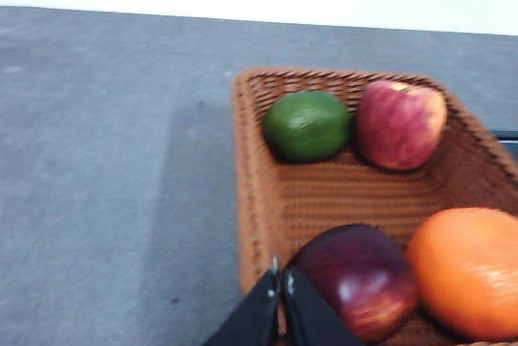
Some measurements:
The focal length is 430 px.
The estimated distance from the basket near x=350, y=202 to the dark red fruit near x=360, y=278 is 137mm.
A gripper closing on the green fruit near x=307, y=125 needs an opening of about 75mm.
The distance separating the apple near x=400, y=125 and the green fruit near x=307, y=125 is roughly 71mm.
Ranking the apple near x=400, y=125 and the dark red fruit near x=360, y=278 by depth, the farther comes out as the apple.
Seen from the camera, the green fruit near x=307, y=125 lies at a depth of 340mm.
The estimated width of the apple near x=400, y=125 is 69mm.
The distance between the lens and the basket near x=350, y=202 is 338mm.
